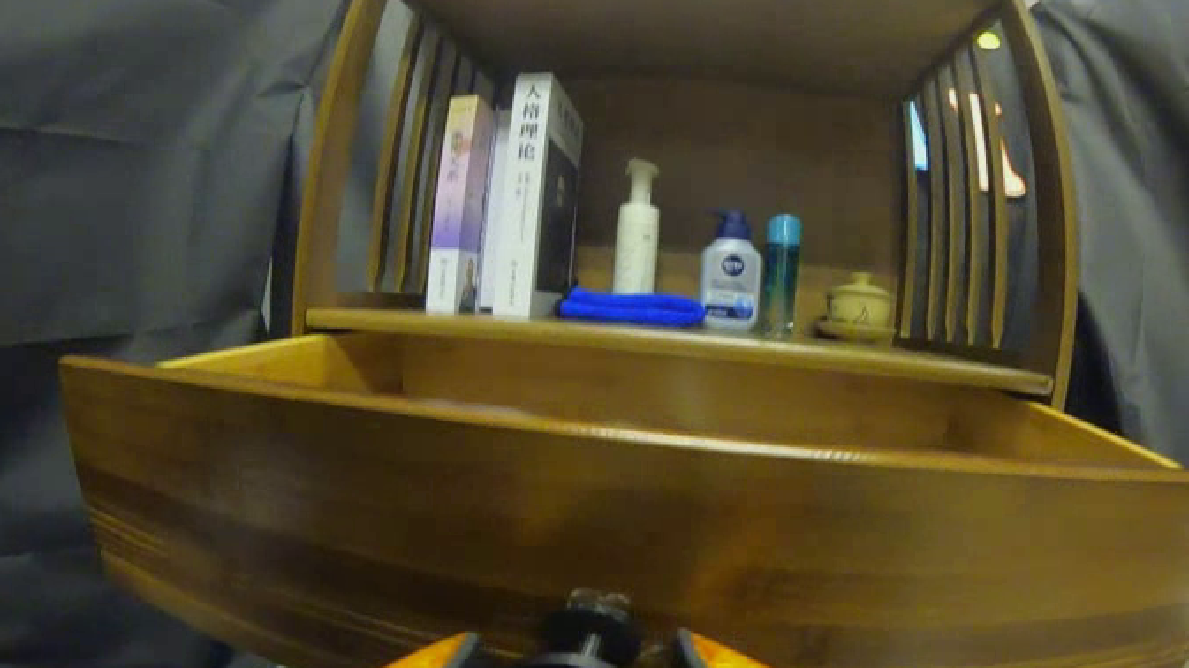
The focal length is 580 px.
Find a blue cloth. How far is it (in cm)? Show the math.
Position in the image: (628, 308)
Edges: (561, 303), (703, 312)
Span in pixels = sqrt((703 - 561)**2 + (312 - 303)**2) = 142 px
Real span ~ 13.4 cm
Depth = focal length * real span / span in pixels = 580 * 13.4 / 142 = 54.7 cm
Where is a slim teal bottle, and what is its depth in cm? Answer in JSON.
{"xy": [778, 296], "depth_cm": 57.3}
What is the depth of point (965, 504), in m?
0.12
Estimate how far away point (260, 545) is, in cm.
17.2
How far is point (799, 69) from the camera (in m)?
0.55
